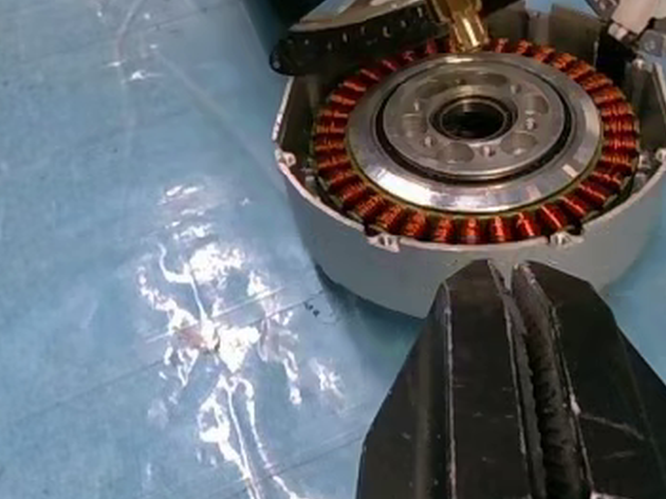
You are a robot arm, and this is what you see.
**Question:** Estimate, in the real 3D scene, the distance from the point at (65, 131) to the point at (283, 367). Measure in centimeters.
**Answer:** 11.5 centimeters.

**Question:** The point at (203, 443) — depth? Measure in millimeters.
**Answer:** 171 millimeters.

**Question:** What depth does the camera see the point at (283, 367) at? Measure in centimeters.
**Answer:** 17.9 centimeters.

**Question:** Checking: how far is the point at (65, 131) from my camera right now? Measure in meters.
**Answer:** 0.242 meters.

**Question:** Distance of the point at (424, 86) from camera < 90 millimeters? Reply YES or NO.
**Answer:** NO.

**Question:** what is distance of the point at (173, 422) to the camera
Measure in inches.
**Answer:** 6.9 inches.

